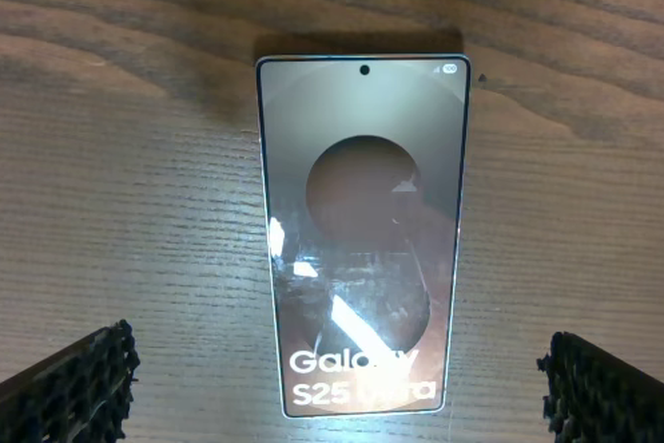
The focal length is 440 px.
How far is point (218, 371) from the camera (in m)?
0.201
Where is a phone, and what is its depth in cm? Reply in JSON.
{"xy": [365, 114], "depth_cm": 15.7}
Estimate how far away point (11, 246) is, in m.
0.172
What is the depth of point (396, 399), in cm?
20.3
